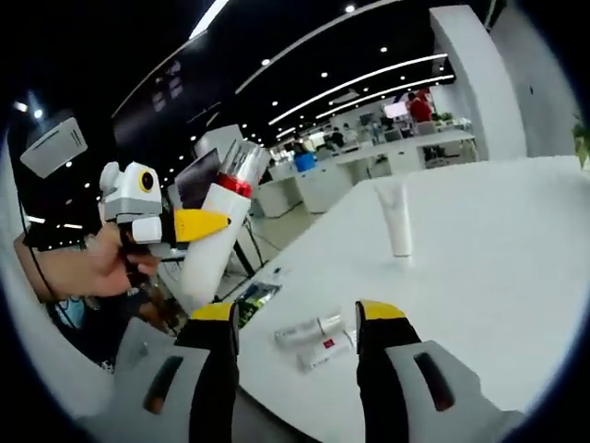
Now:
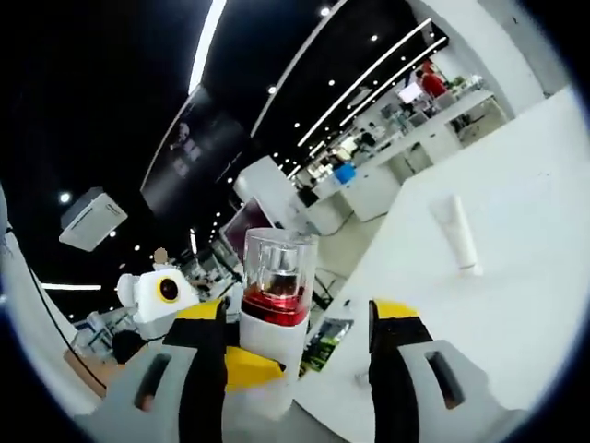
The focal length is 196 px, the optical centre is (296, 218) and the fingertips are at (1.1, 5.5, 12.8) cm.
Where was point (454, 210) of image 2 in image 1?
[398, 195]
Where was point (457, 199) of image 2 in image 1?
[403, 186]
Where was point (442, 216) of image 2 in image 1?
[388, 197]
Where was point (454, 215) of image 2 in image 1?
[398, 199]
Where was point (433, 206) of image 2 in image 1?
[380, 187]
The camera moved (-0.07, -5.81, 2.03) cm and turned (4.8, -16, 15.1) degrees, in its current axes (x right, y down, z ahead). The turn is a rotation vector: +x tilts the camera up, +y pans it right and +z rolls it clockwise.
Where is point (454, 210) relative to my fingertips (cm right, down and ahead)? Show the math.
In image 1: (398, 195)
Lens distortion: too large to triangulate
Depth ~ 23.0 cm
Right of the camera ~ 24.3 cm
Down from the camera ~ -1.2 cm
From the fingertips = (right, down, depth) - fingertips = (24.3, -1.2, 23.0) - (1.1, 5.5, 12.8) = (23.2, -6.7, 10.2) cm
Is that point where the fingertips would close? no
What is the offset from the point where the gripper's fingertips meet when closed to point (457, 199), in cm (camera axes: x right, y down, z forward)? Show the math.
In image 1: (403, 186)
Lens distortion: too large to triangulate
Depth ~ 22.2 cm
Right of the camera ~ 24.5 cm
Down from the camera ~ -2.8 cm
From the fingertips = (right, down, depth) - fingertips = (24.5, -2.8, 22.2) - (1.1, 5.5, 12.8) = (23.4, -8.3, 9.4) cm
Is that point where the fingertips would close? no
